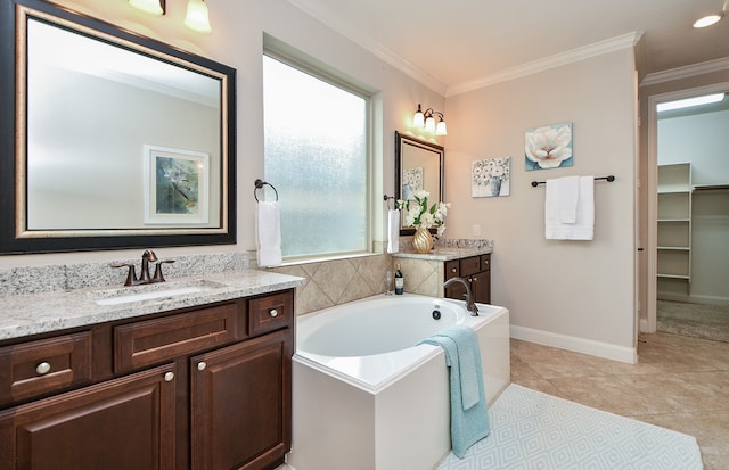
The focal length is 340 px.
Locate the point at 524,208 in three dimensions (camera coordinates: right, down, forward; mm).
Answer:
(1563, -256, 3297)

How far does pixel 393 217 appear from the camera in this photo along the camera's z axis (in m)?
2.93

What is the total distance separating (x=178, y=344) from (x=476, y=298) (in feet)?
8.59

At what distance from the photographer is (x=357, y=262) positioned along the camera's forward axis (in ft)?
8.86

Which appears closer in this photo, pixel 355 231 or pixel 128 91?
pixel 128 91

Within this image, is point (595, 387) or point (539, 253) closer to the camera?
point (595, 387)

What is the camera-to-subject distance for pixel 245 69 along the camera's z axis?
1.95m

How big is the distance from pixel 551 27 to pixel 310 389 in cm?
305

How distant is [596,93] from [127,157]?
348 cm

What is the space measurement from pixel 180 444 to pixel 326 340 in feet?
3.37

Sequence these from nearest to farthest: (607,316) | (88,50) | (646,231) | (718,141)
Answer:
(88,50)
(607,316)
(646,231)
(718,141)

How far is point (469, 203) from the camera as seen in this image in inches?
143

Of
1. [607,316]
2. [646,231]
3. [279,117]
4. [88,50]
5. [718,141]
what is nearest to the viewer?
[88,50]

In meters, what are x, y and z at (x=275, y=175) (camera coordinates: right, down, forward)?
(-0.60, -0.40, 2.27)

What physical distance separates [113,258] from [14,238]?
1.04ft

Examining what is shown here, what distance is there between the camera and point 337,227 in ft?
9.00

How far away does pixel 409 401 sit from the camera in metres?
1.42

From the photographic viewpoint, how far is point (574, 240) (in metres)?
3.03

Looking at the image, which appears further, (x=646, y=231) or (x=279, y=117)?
(x=646, y=231)

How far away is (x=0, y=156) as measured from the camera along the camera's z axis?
121cm

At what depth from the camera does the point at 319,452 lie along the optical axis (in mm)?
1469

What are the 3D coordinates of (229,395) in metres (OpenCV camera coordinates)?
(-0.55, 0.65, 1.37)

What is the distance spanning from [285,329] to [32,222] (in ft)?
3.51
